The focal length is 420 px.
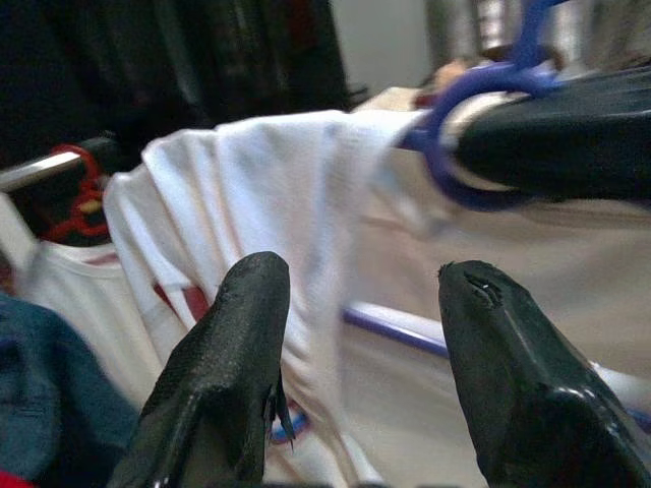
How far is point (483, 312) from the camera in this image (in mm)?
75

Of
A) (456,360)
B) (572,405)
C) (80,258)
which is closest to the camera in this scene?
(572,405)

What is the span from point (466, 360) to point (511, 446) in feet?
0.063

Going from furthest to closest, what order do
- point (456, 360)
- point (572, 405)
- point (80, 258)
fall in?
point (80, 258) → point (456, 360) → point (572, 405)

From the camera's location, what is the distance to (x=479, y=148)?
119mm

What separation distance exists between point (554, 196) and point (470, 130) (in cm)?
3.1

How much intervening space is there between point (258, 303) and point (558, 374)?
0.166 ft

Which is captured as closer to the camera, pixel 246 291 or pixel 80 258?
pixel 246 291

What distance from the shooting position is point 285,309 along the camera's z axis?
9.1 cm

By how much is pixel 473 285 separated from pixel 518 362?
0.020 m

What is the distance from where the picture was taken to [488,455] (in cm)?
7.0

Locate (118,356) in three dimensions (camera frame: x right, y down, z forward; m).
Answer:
(-0.332, 0.179, 0.659)

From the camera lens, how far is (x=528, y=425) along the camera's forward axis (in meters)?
0.061

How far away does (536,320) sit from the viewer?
70 mm

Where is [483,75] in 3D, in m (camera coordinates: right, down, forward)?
(0.047, -0.050, 0.119)

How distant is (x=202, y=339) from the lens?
6.7 cm

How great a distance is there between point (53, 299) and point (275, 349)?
65.7 centimetres

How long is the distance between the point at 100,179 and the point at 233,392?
2.102ft

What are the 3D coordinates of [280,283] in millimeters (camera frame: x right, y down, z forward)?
(-10, 8, 89)

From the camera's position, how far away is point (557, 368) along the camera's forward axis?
0.061 meters

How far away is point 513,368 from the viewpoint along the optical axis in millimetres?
64

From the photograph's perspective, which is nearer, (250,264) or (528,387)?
(528,387)
